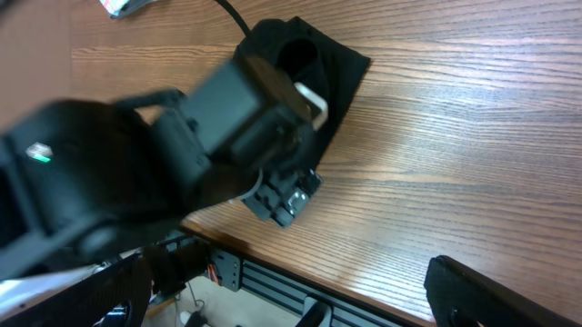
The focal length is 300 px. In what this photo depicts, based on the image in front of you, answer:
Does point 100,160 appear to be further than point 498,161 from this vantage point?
No

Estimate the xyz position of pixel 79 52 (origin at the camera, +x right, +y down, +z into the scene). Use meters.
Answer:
(-0.555, -0.293, 0.776)

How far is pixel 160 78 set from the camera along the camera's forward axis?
0.618 metres

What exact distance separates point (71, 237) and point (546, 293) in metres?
0.443

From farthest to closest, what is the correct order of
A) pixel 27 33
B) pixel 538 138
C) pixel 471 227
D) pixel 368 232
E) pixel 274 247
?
1. pixel 27 33
2. pixel 274 247
3. pixel 368 232
4. pixel 471 227
5. pixel 538 138

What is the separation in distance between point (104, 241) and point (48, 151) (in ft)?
0.163

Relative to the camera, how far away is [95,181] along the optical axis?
13.3 centimetres

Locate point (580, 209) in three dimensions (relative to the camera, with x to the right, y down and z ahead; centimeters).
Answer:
(30.3, 4.9, 30.3)

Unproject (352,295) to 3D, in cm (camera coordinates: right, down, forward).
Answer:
(9.7, 20.2, 44.3)

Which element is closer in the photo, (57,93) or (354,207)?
(354,207)

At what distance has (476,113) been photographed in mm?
341

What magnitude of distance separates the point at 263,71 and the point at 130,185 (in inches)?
3.75

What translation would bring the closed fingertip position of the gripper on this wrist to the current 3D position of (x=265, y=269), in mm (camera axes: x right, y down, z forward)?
(-38, 147, 406)

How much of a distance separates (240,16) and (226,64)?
38.1 cm

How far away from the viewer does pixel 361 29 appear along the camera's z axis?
1.309 feet

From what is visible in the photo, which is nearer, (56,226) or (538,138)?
(56,226)

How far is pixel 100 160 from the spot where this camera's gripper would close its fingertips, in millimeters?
105

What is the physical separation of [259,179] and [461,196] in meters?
0.254

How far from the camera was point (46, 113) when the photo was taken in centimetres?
14.1

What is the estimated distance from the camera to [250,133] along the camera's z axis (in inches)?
6.69

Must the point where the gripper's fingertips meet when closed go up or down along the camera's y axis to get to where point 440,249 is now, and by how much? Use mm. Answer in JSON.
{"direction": "down", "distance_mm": 77}

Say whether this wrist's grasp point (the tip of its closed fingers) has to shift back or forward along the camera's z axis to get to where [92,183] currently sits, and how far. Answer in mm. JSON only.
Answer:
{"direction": "forward", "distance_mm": 38}

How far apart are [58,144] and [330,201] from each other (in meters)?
0.361

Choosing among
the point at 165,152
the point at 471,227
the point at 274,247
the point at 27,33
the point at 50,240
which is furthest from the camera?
the point at 27,33

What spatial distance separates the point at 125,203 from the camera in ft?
0.443

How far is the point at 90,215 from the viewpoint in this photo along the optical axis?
12.6cm

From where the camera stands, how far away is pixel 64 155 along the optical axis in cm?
13.5
